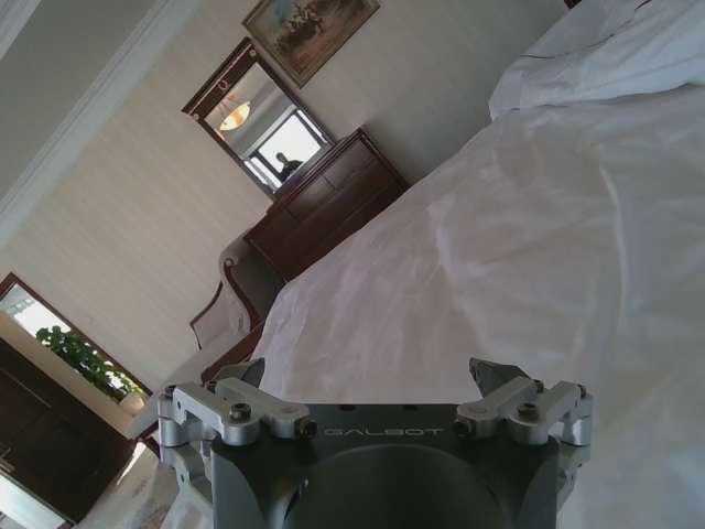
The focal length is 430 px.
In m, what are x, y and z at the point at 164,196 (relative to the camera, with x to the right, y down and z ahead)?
(-1.564, -0.601, 3.664)

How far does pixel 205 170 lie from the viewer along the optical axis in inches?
140.00

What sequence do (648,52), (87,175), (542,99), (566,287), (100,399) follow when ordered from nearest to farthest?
(566,287) → (648,52) → (542,99) → (87,175) → (100,399)

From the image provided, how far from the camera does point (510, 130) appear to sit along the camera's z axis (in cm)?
108.6

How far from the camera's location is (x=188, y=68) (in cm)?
329.5

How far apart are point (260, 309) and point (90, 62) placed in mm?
2156

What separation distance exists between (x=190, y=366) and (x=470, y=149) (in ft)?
10.58

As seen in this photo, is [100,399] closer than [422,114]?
No

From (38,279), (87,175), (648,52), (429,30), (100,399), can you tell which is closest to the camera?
(648,52)

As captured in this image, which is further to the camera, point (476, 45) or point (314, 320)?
point (476, 45)

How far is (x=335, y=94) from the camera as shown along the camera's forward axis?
3278 millimetres

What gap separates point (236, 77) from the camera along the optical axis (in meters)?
3.25

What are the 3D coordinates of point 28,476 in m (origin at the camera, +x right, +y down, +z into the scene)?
(-2.948, 1.932, 3.941)

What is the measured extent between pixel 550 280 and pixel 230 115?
3307 mm

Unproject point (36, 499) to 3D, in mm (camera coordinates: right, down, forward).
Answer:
(-2853, 2135, 3923)

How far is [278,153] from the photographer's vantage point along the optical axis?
344.2cm

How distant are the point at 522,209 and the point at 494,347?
0.28m

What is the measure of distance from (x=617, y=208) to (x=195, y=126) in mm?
3479

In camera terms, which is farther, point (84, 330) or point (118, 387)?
point (118, 387)

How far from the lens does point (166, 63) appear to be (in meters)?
3.29

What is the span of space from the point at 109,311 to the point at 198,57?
2466mm

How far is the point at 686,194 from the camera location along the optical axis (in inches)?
17.58

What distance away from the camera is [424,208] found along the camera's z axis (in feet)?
3.65
